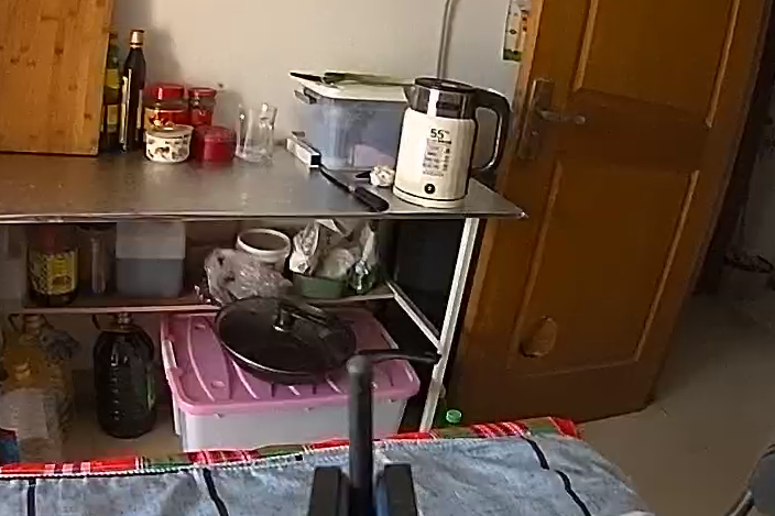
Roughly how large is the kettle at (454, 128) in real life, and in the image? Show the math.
Real span ≈ 24.0 cm
Opposite edges: (444, 204), (461, 82)
Apparent span = √((461 - 444)² + (204 - 82)²) = 123 px
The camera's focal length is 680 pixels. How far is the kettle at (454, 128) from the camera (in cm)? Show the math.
Depth = focal length × real span / apparent span = 680 × 24.0 / 123 = 132.7 cm
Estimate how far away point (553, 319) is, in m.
1.719
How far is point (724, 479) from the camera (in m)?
1.816
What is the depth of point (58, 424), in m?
1.477
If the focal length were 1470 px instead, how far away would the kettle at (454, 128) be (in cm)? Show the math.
Depth = focal length × real span / apparent span = 1470 × 24.0 / 123 = 286.8 cm
